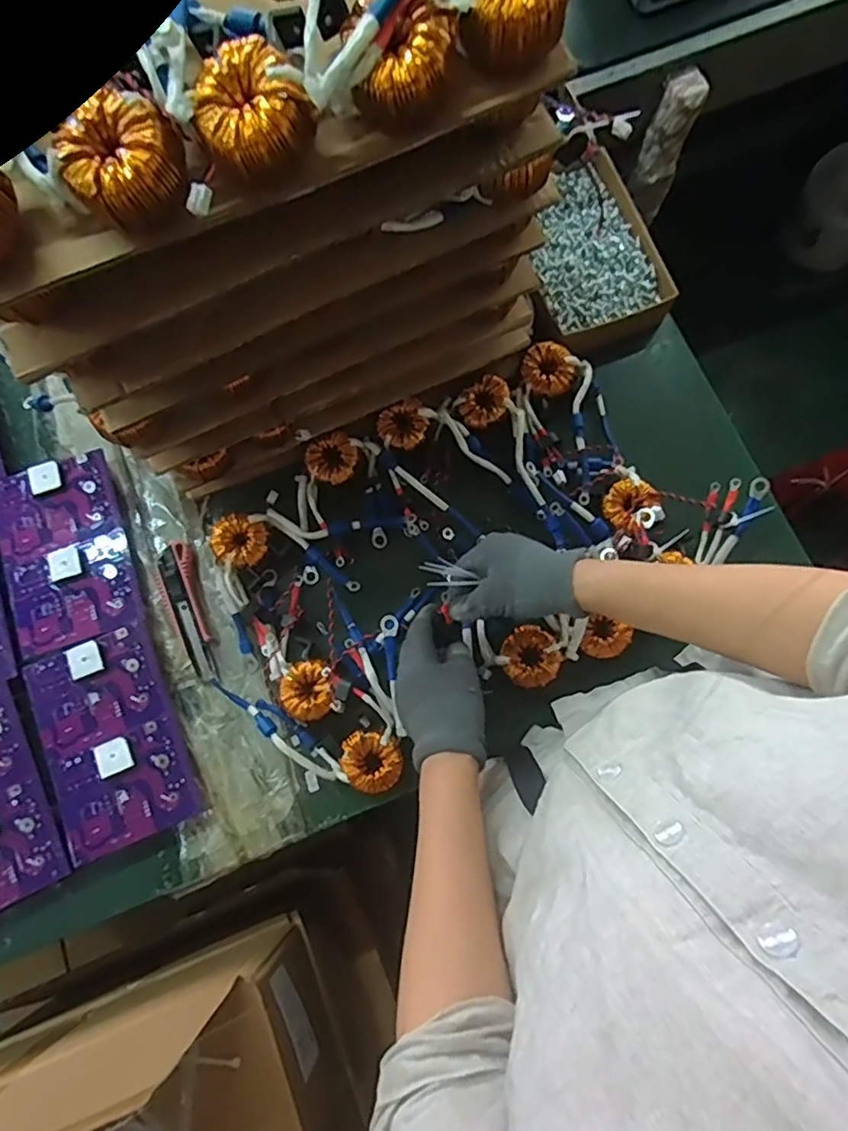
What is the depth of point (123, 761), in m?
0.572
